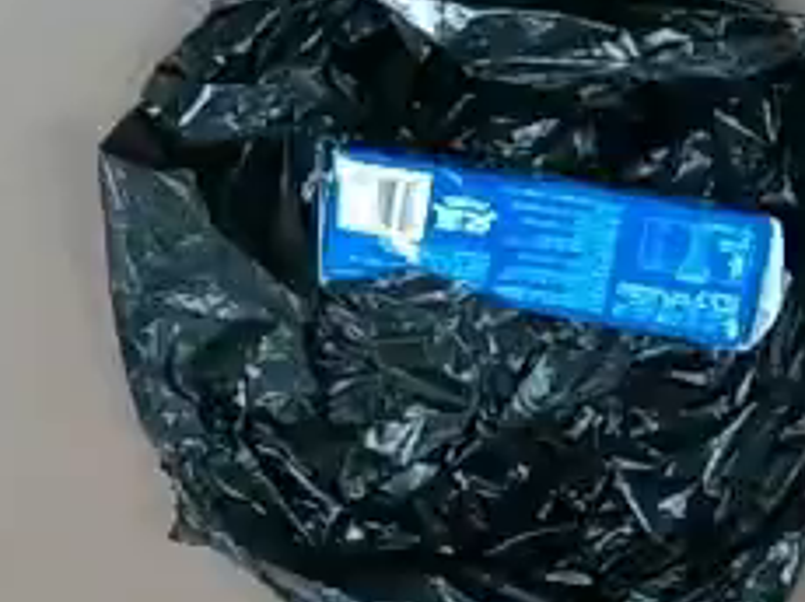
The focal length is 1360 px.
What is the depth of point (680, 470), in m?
0.62
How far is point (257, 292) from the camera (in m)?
0.58
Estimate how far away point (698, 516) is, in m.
0.62
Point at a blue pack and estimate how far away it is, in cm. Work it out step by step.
Pixel: (649, 264)
Edges: (324, 209), (783, 287)
Apparent size = sqrt((783 - 324)^2 + (287 - 209)^2) = 466 px
Real size ≈ 18.4 cm
Distance from the camera = focal length * real size / apparent size = 1360 * 18.4 / 466 = 53.7 cm
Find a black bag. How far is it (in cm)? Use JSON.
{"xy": [530, 516], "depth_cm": 62.7}
